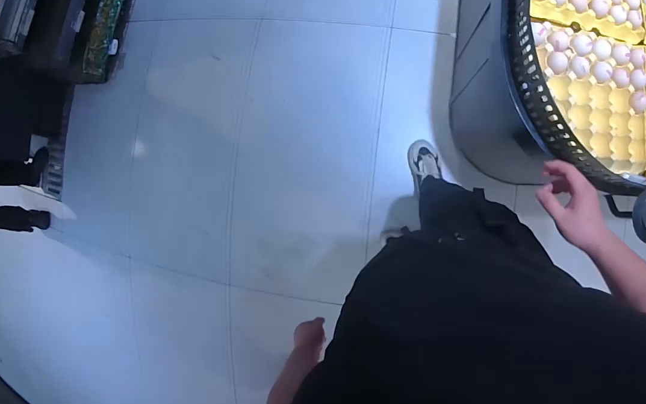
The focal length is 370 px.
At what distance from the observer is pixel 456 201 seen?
2.303ft

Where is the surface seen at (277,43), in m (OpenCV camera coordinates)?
(-0.238, -0.705, 1.588)

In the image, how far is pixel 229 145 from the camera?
1.68 meters

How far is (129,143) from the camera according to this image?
5.869 feet

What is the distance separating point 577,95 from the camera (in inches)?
21.75

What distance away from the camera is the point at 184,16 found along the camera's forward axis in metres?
1.69

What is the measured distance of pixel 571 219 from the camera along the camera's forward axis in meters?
0.43

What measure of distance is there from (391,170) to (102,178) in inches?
63.74

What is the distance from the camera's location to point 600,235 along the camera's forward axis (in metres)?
0.40

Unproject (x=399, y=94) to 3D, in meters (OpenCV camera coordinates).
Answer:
(0.314, -0.451, 1.496)

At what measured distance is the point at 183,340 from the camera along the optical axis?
1.91 m

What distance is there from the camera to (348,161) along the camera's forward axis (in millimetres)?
1574

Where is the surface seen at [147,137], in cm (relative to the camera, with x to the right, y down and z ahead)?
(-94.4, -29.6, 178.2)
